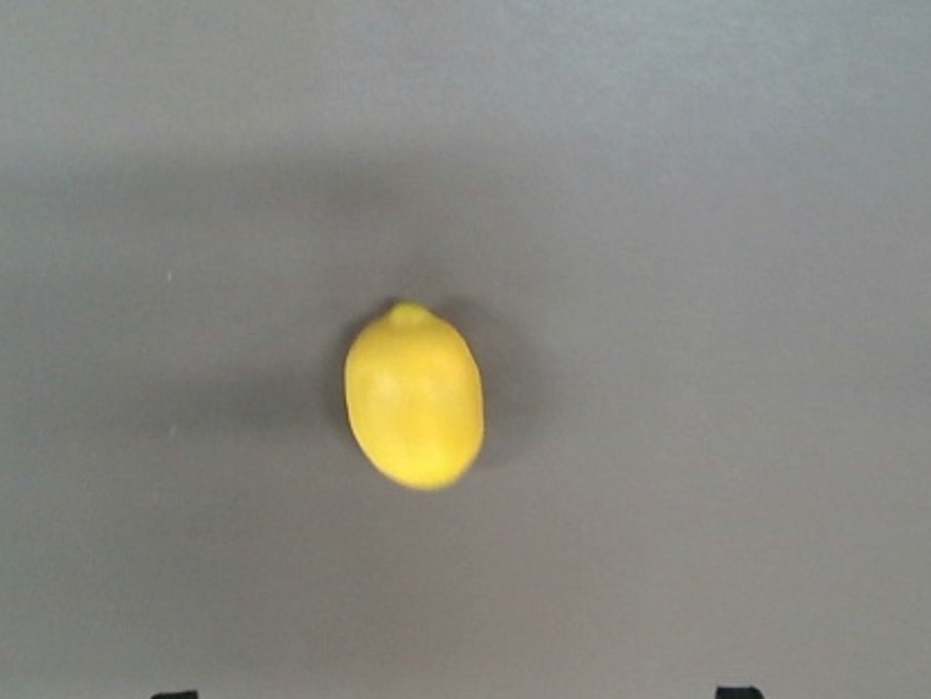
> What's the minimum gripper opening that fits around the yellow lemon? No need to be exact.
Roughly 62 mm.
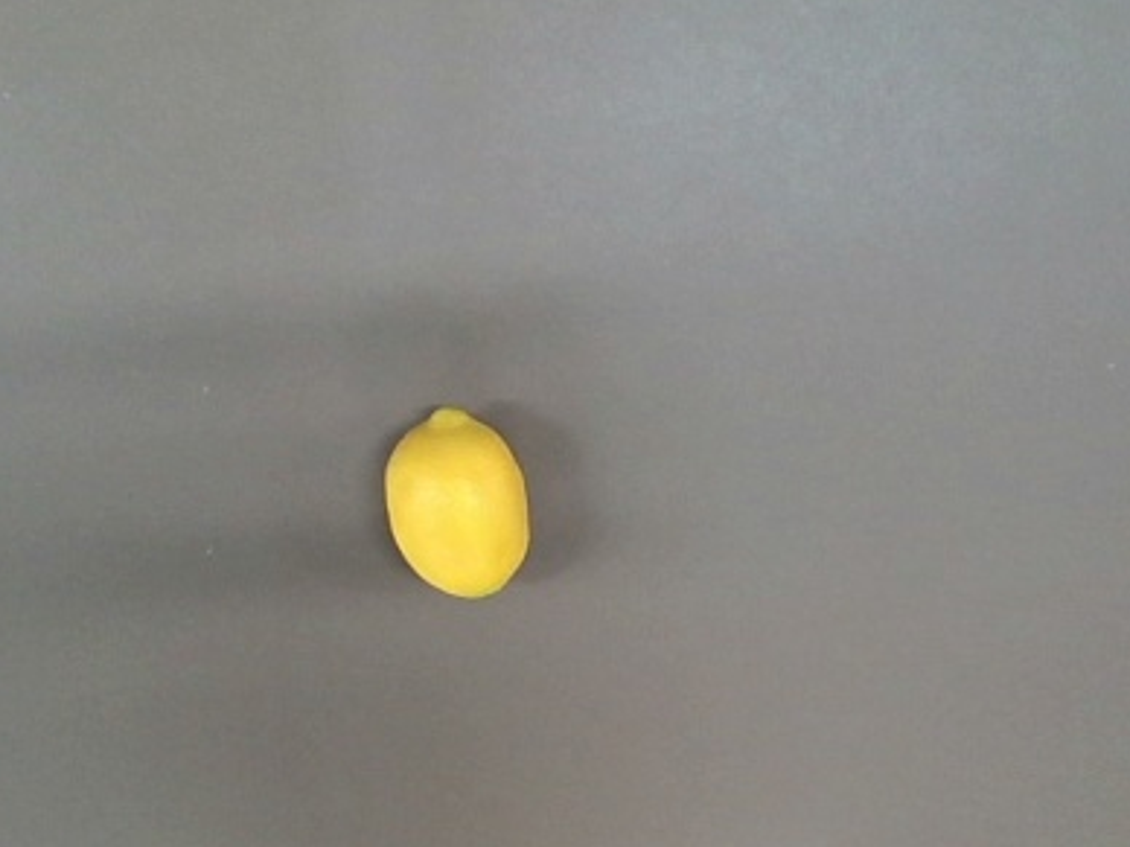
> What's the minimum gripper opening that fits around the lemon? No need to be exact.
Roughly 63 mm.
